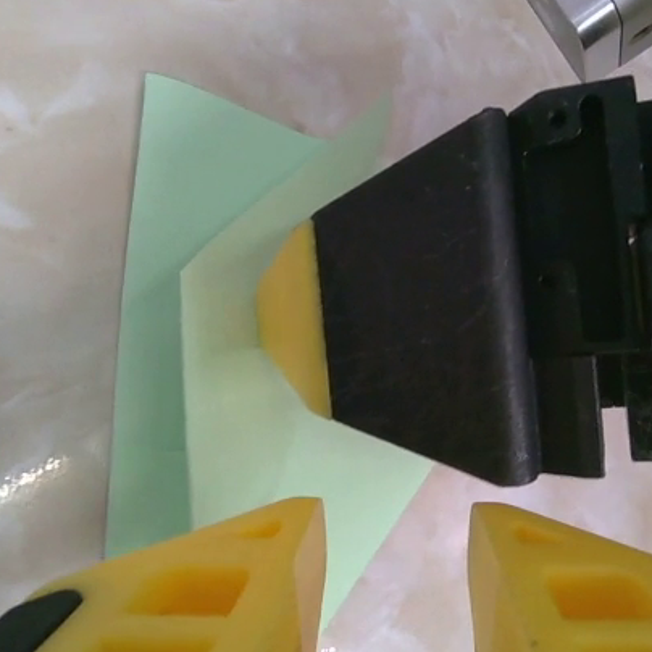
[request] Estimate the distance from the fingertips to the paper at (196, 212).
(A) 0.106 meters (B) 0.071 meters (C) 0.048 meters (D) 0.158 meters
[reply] (A) 0.106 meters
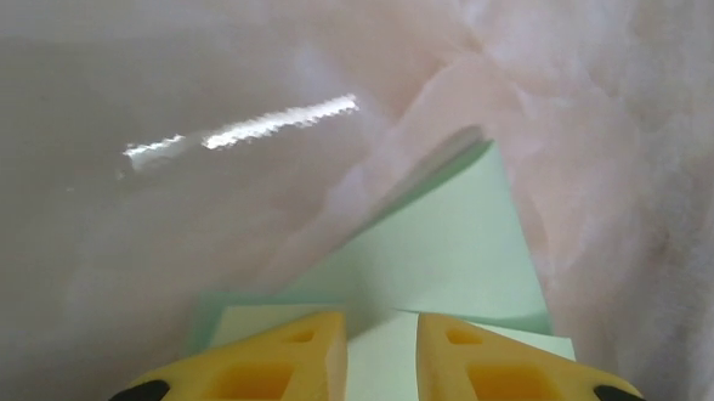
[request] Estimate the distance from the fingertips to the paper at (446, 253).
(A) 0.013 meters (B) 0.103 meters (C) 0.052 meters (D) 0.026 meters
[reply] (D) 0.026 meters
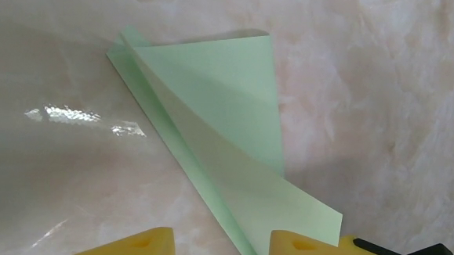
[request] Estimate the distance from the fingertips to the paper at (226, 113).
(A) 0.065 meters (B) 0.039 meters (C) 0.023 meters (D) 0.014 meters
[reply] (A) 0.065 meters
